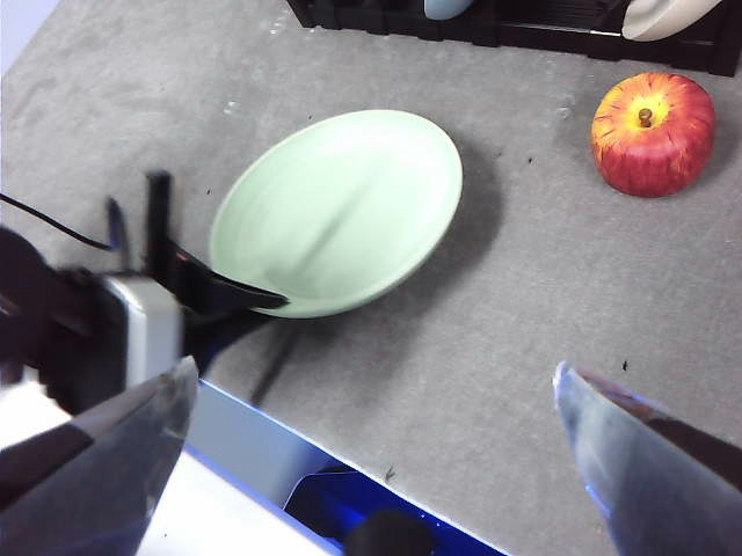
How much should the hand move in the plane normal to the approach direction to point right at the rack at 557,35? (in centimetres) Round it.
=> Move the gripper 14 cm right and 10 cm up.
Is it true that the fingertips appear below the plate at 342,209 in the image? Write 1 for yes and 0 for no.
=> 1.
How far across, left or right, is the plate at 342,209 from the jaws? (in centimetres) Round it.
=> Looks like 3 cm left.
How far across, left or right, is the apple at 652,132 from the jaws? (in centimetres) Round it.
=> Looks like 16 cm right.
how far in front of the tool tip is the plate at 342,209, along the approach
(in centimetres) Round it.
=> I'd say 32 cm.
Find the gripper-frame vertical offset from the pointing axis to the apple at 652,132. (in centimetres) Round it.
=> You'd move 4 cm up.
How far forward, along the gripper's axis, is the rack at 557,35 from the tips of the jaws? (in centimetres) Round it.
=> Something like 34 cm.
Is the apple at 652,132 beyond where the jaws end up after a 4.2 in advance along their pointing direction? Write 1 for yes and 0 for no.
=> 1
